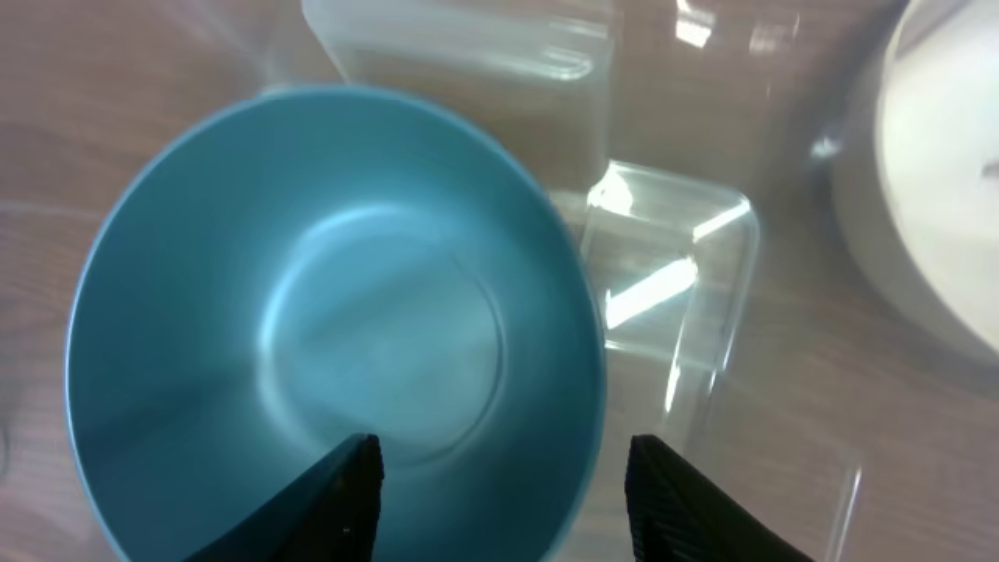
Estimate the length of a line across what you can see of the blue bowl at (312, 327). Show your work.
Physical span ≈ 16.0 cm
Opposite edges: (71, 323), (598, 323)
Apparent span = 598 − 71 = 527 px
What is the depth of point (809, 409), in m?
0.210
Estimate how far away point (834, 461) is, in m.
0.207
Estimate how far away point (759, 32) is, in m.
0.222
